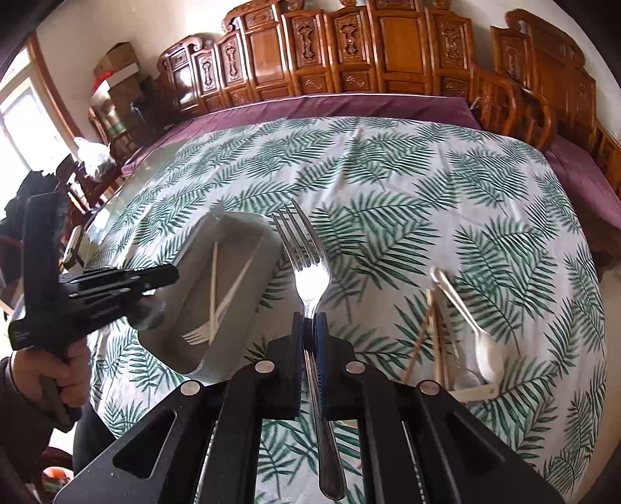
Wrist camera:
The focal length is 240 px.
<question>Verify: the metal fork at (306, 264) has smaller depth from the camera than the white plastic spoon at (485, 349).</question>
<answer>yes</answer>
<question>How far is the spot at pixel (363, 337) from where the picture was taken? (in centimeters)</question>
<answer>23.2cm</answer>
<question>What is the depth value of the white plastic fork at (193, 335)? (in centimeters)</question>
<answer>25.1cm</answer>
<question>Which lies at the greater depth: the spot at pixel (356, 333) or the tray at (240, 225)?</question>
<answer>the tray at (240, 225)</answer>
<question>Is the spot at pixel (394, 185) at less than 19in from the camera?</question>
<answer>yes</answer>
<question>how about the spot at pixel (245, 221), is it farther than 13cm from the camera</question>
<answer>yes</answer>
